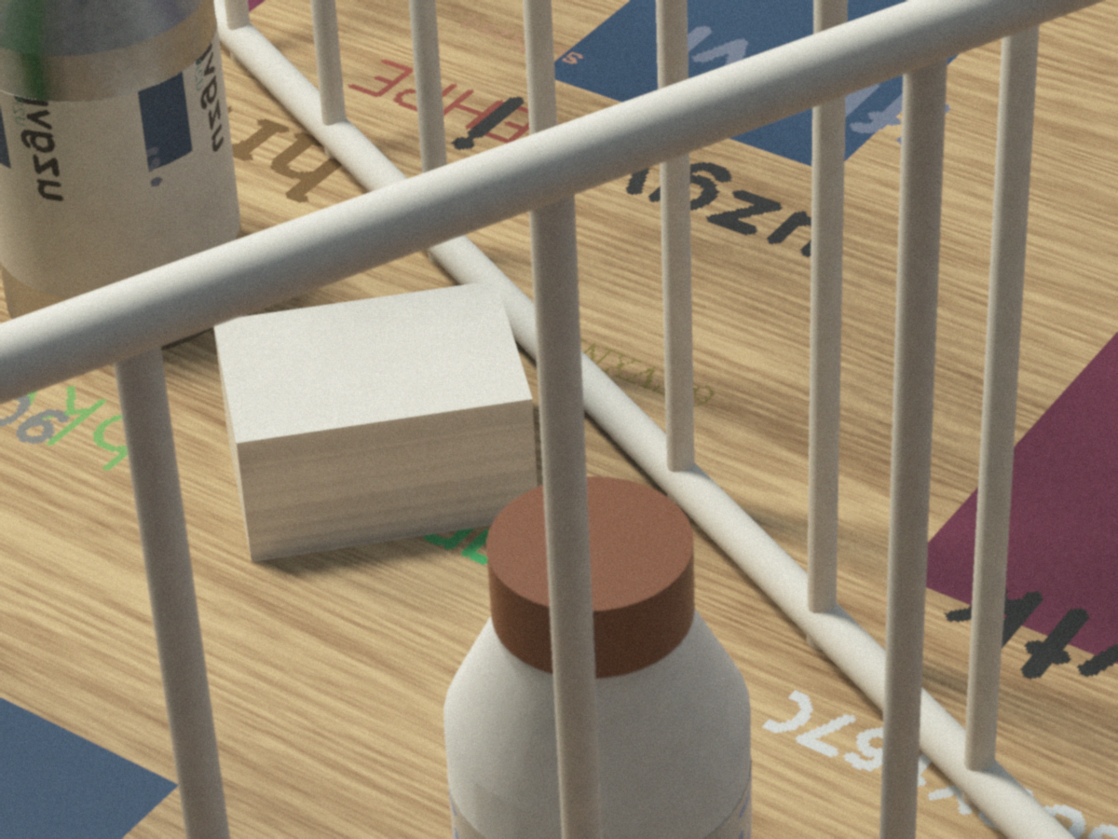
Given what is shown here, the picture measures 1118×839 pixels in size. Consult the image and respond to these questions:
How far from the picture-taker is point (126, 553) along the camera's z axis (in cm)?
64.5

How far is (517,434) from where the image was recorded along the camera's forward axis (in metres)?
0.635

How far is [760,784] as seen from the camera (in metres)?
0.589

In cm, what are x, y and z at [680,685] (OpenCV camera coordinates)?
(1.8, 3.9, 48.0)

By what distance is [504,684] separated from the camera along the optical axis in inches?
18.93

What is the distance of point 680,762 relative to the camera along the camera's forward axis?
48.1 cm

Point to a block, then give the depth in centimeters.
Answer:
(375, 419), 62.7 centimeters

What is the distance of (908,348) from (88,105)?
269 mm

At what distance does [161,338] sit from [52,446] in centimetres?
31.6

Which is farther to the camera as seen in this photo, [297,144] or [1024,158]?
[297,144]

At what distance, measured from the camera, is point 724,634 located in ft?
2.035

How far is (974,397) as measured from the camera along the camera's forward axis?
674 mm

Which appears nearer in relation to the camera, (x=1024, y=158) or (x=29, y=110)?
(x=1024, y=158)

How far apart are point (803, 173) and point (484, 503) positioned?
0.453 feet

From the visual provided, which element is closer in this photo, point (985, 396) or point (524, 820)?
point (524, 820)

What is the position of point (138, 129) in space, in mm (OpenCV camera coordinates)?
(-84, -58, 663)

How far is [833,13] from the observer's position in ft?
1.740

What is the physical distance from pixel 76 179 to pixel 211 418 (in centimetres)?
5.6
